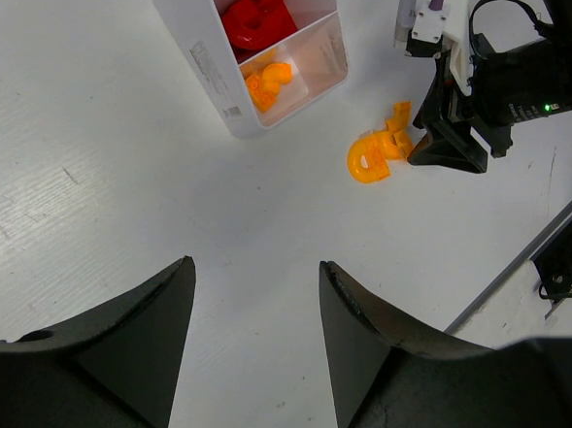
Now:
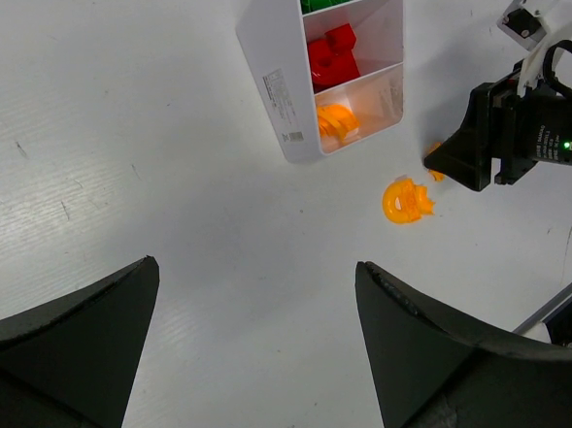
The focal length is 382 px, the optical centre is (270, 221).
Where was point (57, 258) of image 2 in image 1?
[3, 280]
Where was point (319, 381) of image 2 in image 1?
[304, 356]
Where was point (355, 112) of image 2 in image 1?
[301, 71]
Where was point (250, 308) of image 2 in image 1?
[219, 296]
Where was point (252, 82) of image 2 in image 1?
[182, 56]
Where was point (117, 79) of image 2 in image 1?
[28, 77]
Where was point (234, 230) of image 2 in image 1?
[188, 220]
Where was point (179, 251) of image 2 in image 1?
[133, 252]
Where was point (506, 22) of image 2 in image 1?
moved
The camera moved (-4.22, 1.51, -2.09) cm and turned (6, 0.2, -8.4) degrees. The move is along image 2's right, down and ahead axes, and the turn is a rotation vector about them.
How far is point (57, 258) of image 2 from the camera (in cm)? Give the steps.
In image 1: (3, 280)
Lens distortion: small
With the camera's turn undone = (3, 280) rotated by (-6, -0.2, 8.4) degrees = (-12, 281)
Shift in x = -12 - 57 = -69 px
Pixels from centre = -12 - 270 = -282 px
Depth = (focal length * move right - pixels from centre * move ahead) / shift = (382 * (-4.22) - (-282) * (-2.09)) / (-69) = (-1612.04 - 589.38) / (-69) = -2201.42 / (-69) = 31.9 cm
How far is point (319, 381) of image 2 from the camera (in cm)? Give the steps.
In image 1: (304, 356)
Lens distortion: small
With the camera's turn undone = (304, 356) rotated by (-6, -0.2, 8.4) degrees = (280, 406)
Shift in x = 280 - 319 = -39 px
Pixels from centre = 280 - 270 = 10 px
Depth = (focal length * move right - pixels from centre * move ahead) / shift = (382 * (-4.22) - 10 * (-2.09)) / (-39) = (-1612.04 - (-20.9)) / (-39) = -1591.14 / (-39) = 40.8 cm
